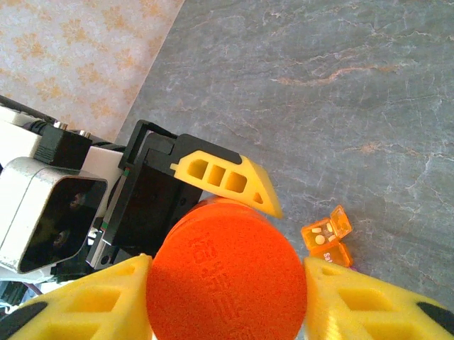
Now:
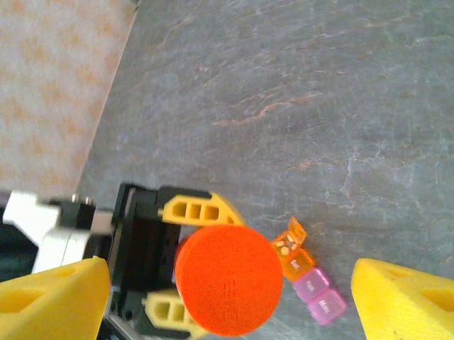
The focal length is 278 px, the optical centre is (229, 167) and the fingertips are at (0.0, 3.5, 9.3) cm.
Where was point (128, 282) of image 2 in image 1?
[123, 238]
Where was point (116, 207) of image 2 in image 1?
[128, 147]
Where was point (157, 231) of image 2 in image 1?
[173, 187]
